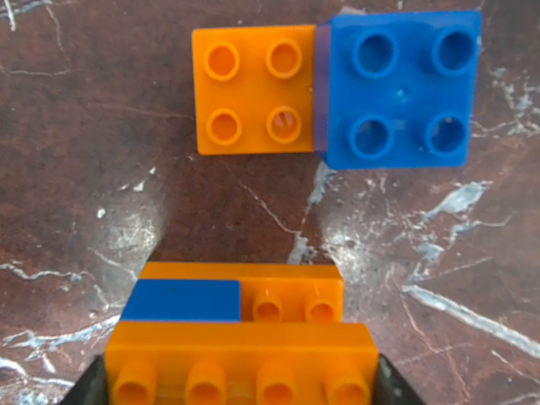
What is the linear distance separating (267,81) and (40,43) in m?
0.067

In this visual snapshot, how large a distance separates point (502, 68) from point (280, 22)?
67 mm

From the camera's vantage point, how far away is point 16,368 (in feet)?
0.427

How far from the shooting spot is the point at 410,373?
14.3 centimetres

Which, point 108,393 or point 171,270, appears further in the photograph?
point 171,270

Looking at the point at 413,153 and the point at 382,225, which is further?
the point at 382,225

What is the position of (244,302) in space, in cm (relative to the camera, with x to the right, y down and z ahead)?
(-0.8, 2.8, 11.5)

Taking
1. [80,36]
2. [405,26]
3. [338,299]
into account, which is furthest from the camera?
[338,299]

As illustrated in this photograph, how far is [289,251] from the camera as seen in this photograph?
0.407ft

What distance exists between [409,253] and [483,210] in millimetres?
26

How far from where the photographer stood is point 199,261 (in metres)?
0.123

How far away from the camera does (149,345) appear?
87 mm

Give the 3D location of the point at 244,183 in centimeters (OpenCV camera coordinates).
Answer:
(-0.9, -0.6, 11.6)

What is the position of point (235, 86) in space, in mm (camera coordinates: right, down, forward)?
(-9, -29, 96)

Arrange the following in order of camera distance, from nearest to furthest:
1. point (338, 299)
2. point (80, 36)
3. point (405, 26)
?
point (405, 26) < point (80, 36) < point (338, 299)

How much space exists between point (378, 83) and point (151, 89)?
64 millimetres

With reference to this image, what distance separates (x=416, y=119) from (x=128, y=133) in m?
0.079

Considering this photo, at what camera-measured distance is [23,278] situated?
0.393ft

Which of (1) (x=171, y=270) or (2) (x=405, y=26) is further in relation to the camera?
(1) (x=171, y=270)

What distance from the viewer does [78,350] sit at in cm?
13.0

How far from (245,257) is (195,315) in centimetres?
2.9

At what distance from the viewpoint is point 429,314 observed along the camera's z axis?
13.6 cm

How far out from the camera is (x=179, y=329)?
3.62 inches
